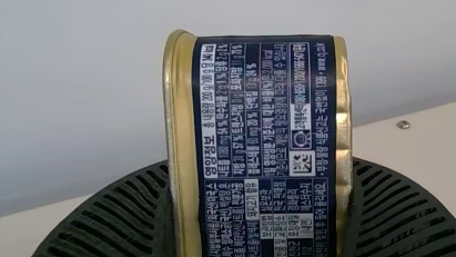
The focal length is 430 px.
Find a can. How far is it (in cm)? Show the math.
Pixel: (257, 106)
Edges: (171, 190), (350, 178)
Apparent span = √((350 − 171)² + (190 − 178)²) = 179 px
Real span ≈ 4.6 cm
Distance from the camera = focal length × real span / apparent span = 430 × 4.6 / 179 = 11.1 cm
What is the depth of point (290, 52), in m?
0.109
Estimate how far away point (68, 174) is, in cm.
43.0
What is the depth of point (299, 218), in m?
0.112
